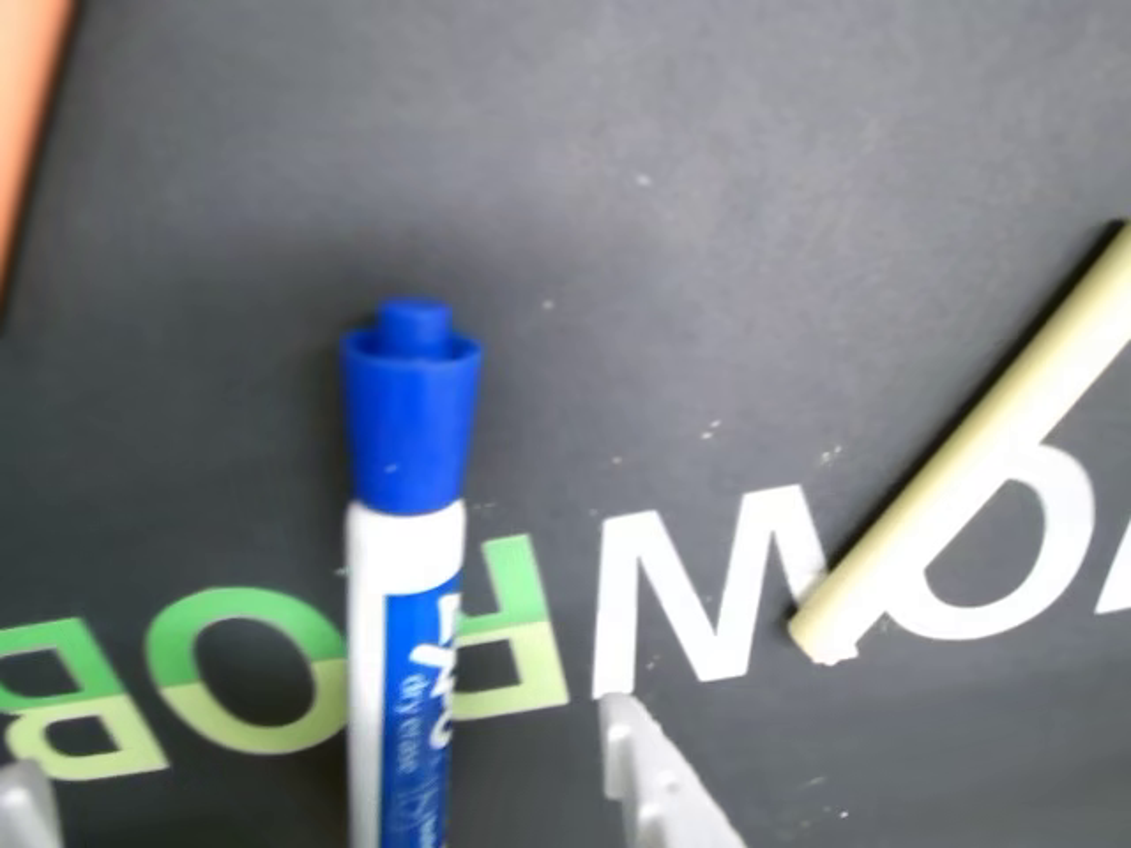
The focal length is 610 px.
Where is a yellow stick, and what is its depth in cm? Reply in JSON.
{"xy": [1085, 334], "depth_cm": 8.5}
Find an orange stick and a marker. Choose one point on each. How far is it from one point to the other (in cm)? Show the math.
Orange stick: pixel (32, 25), depth ≈ 6.8 cm
Marker: pixel (410, 370), depth ≈ 7.5 cm
Offset in the image plane ≈ 5.8 cm
Depth offset = 7.5 − 6.8 = 0.7 cm
Distance = √(offset in the image plane² + depth offset²) = √(5.8² + 0.7²) = 5.8 cm
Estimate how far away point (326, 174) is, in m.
0.082
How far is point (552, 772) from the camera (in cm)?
12.9
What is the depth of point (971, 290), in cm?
9.0
